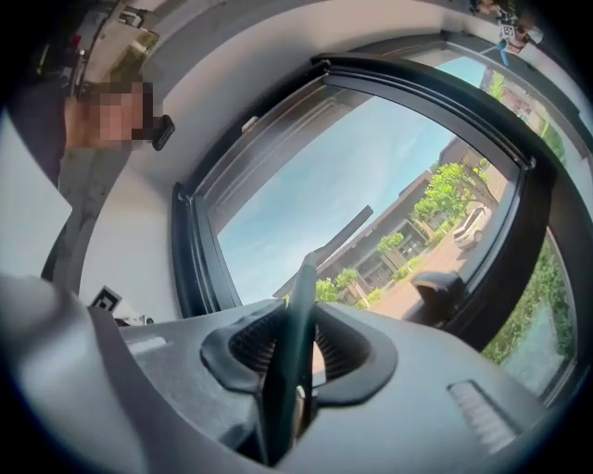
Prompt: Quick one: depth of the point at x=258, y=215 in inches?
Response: Close to 20.4 in.

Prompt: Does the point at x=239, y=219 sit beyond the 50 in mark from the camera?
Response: No

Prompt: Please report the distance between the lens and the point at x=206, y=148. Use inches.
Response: About 18.9 in.

